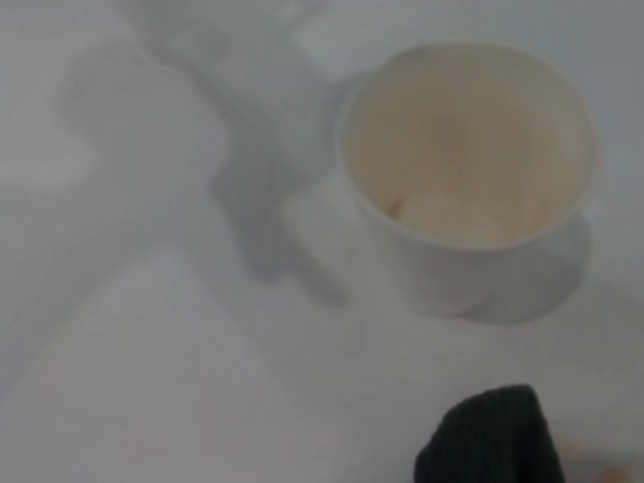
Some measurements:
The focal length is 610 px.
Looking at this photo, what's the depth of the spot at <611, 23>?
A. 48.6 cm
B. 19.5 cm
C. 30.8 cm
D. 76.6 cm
C
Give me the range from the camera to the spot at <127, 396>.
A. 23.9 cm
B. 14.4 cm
A
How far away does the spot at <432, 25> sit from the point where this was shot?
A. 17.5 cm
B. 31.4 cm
B
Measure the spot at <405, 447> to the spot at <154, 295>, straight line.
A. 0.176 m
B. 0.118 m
B
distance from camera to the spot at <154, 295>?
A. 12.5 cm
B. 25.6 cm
B
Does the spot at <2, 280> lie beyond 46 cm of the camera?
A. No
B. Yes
A
